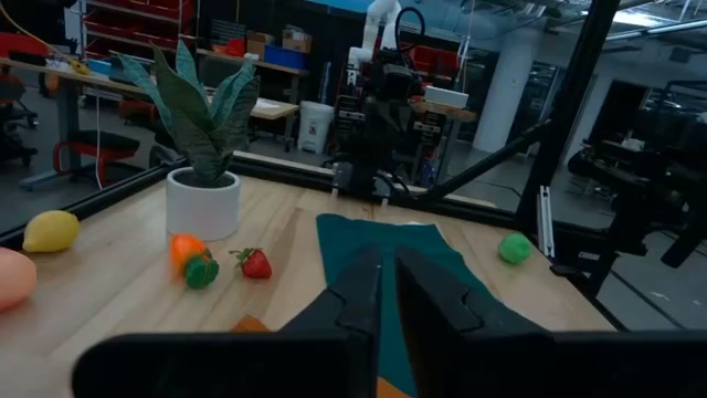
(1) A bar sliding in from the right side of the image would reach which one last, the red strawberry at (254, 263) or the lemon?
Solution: the lemon
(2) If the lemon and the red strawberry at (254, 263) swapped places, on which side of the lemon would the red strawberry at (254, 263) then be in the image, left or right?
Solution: left
